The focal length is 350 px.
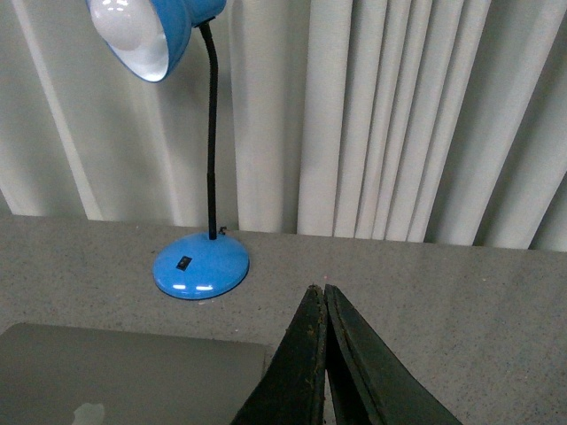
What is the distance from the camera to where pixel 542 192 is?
0.519 m

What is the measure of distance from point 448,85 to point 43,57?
526 mm

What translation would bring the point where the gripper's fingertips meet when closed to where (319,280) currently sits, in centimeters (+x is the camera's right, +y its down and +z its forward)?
(4.3, 6.9, 40.9)

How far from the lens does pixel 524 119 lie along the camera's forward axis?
504 millimetres

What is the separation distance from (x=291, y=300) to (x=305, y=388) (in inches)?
16.51

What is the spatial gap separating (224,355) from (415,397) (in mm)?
361

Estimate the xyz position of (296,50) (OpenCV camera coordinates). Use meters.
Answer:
(0.017, -0.223, 0.472)

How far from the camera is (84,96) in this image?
20.12 inches

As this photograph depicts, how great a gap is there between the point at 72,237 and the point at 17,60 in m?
0.275

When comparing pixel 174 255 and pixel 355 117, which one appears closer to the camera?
pixel 355 117

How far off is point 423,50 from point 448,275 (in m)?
0.315

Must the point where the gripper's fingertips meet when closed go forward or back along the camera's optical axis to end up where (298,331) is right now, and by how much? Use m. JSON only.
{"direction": "back", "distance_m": 0.023}

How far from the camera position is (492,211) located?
585 mm

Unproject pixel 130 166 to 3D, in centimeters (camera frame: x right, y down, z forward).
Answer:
(-26.5, -8.7, 60.9)

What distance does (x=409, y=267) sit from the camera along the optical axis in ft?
1.760

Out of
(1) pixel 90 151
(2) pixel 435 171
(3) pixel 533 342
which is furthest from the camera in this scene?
(1) pixel 90 151

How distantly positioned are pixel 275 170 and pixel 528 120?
1.221 feet

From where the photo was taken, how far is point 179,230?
608 millimetres

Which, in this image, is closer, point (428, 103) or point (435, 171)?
point (428, 103)

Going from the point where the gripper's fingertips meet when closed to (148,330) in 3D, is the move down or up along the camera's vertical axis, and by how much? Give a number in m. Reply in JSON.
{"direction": "down", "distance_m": 0.115}

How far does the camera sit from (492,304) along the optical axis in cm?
47.4

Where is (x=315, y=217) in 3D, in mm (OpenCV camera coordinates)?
(52, 1, 581)

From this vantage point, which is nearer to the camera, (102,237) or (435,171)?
(435,171)

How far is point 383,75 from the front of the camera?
44.1 centimetres

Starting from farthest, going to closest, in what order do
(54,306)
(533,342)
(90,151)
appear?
(90,151) > (54,306) > (533,342)

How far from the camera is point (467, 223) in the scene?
1.872 feet

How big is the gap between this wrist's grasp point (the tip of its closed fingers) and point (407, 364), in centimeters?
35.2
